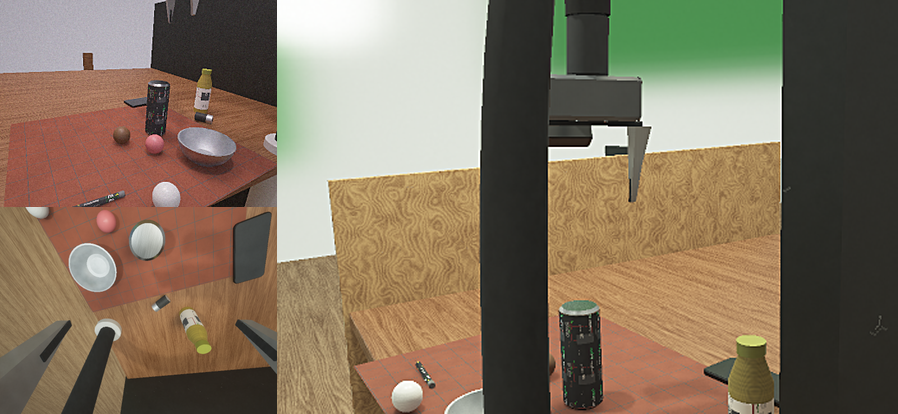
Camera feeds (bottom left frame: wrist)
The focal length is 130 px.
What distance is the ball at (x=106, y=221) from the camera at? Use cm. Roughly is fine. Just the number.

25

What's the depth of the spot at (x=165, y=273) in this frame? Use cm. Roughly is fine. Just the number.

34

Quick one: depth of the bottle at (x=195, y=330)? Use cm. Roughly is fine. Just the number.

30

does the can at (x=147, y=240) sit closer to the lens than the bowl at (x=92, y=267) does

yes

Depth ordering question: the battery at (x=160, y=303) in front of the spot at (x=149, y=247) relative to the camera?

no

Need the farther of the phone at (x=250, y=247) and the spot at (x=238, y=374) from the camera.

spot at (x=238, y=374)

